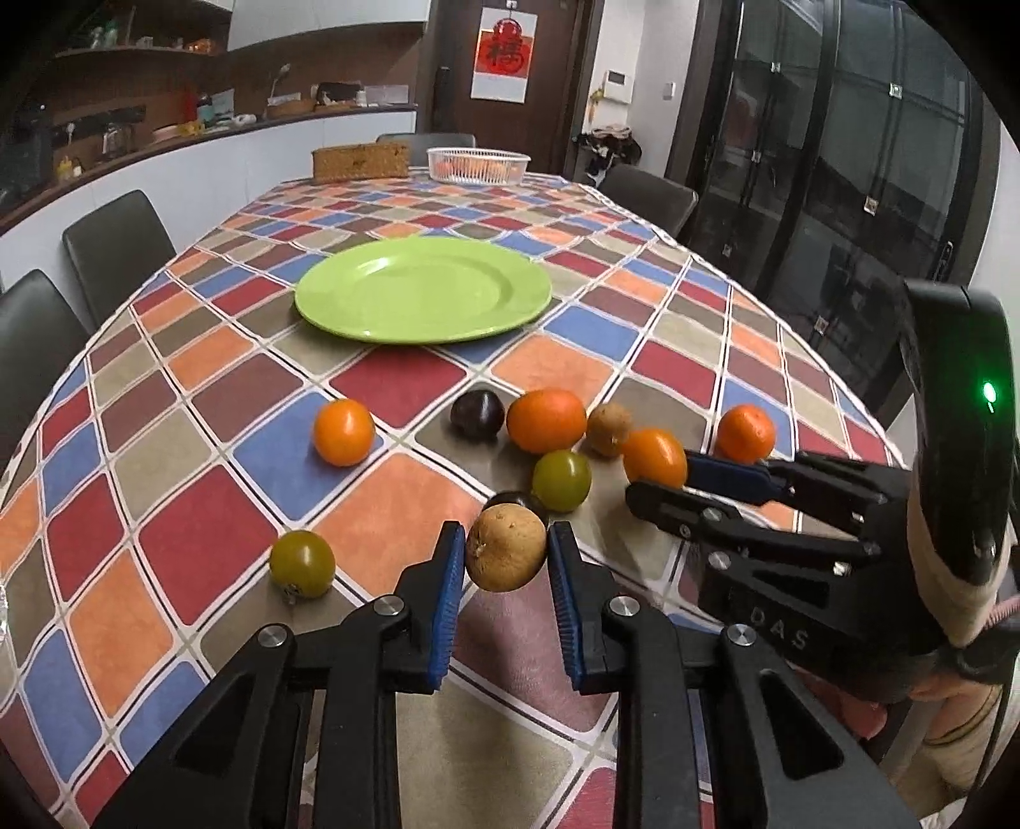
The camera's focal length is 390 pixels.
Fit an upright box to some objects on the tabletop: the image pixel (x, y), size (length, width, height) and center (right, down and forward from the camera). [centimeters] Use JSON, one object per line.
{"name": "green cherry tomato", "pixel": [301, 562], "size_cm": [2.5, 2.2, 2.4], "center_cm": [-7.8, 5.9, 12.7]}

